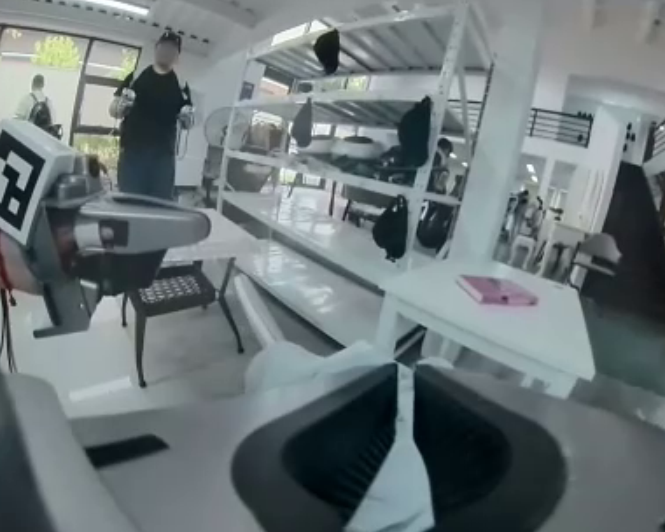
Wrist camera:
- What's the depth to pixel x=182, y=221? No need to be exact. Reply in plain English.
- By my estimate, pixel x=182, y=221 is 0.2 m from the camera.
- Does the gap between the lens and pixel x=622, y=27 exceed 0.92 m? Return a boolean.
- True
- Camera distance of pixel x=550, y=118? No need to be exact. Reply in plain English.
- The distance from the camera to pixel x=550, y=118 is 4.1 m.
- Is the separation between pixel x=585, y=363 and the camera under 0.8 m? Return a boolean.
- True
- In three-dimensional space, how far apart are pixel x=182, y=221 and pixel x=550, y=118? No need to be exact. Reply in plain English.
- The direct distance between pixel x=182, y=221 and pixel x=550, y=118 works out to 7.3 m.
- Give me the range from the camera to pixel x=350, y=314. No need to be exact. Reply in plain English.
- The depth of pixel x=350, y=314 is 1.7 m.
- What's the distance to pixel x=340, y=0 from the camera position? No need to be exact. Reply in plain English.
- Measured from the camera, pixel x=340, y=0 is 1.8 m away.
- Give me the depth of pixel x=580, y=258. No need to be exact. Reply in plain English.
- Along the camera's viewing axis, pixel x=580, y=258 is 2.1 m out.
